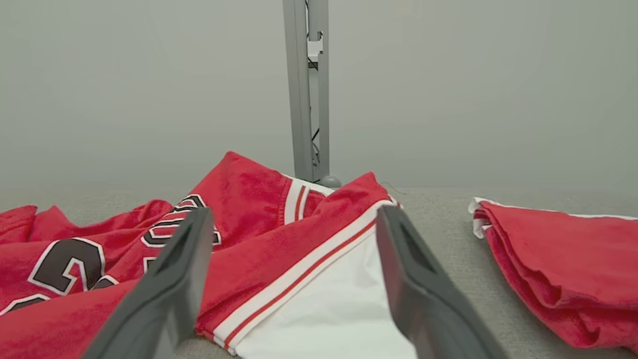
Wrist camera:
Q: Depth of the spot at (554, 154) from the viewer?
A. 28.2 inches B. 17.9 inches C. 44.7 inches D. 70.7 inches
A: A. 28.2 inches
Q: Determine whether the spot at (622, 262) is positioned farther from the camera than the spot at (50, 107).
A. No B. Yes
A: A. No
Q: closest to cam between the spot at (173, 309) and the spot at (230, 83)?
A. the spot at (173, 309) B. the spot at (230, 83)
A: A. the spot at (173, 309)
Q: How far is the spot at (132, 126) from where the picture was taken?
A. 53.4 inches B. 28.7 inches
A: B. 28.7 inches
Q: Depth of the spot at (634, 65) from the viewer?
A. 25.7 inches B. 14.4 inches
A: A. 25.7 inches
